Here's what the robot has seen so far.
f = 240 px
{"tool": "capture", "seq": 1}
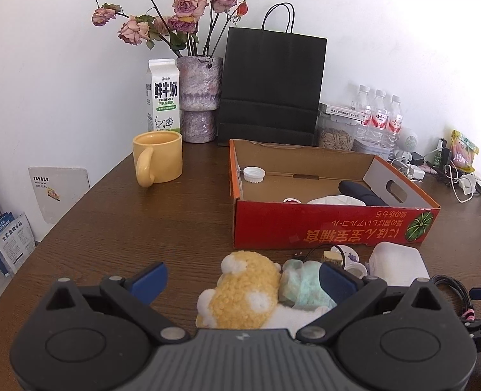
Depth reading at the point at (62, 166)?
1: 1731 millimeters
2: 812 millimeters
2
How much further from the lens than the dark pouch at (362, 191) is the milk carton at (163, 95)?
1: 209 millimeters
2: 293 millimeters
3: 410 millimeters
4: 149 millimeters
4
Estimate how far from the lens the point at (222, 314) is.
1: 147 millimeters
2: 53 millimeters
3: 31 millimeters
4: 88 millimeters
1
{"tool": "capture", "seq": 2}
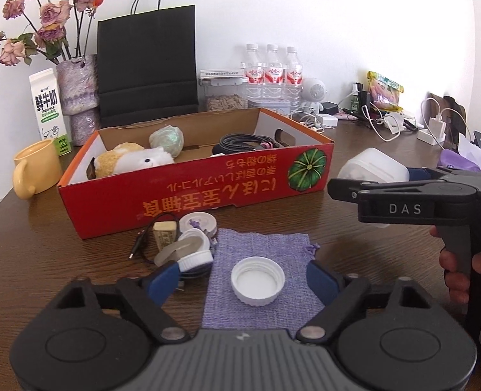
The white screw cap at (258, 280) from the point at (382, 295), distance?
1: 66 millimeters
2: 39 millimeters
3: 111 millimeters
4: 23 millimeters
3
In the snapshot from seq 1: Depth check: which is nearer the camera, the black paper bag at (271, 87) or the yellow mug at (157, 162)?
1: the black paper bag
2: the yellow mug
2
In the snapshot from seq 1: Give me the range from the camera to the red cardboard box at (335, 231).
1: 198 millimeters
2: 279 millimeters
2
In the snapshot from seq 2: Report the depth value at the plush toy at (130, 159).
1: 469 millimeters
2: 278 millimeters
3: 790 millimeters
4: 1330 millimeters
2
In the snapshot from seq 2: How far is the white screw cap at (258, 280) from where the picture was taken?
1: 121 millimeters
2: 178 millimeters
2
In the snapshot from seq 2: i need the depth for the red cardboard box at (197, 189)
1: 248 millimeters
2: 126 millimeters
1
